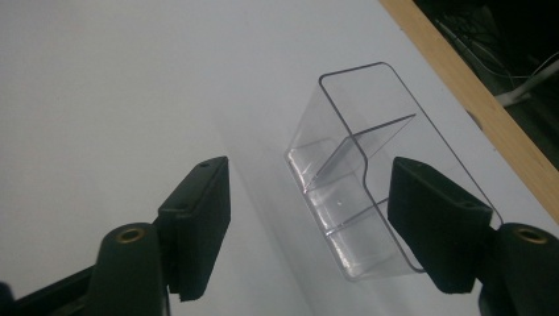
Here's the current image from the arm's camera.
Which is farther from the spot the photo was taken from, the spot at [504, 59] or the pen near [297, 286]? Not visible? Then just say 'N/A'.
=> N/A
Along the viewing direction, how far away is the spot at [202, 166]?
=> 9.2cm
Any box in view?
=> yep
